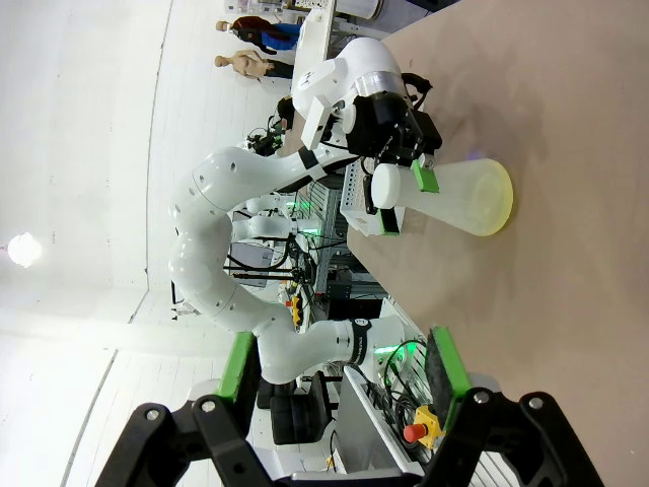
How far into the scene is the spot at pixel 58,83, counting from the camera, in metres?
Around 3.002 m
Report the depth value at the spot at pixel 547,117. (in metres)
Around 0.360 m
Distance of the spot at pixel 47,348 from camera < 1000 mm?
No
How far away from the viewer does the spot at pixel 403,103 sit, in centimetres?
Around 44.7 cm
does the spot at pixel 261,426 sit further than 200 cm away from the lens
Yes
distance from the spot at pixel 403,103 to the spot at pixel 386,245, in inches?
Around 15.5 in
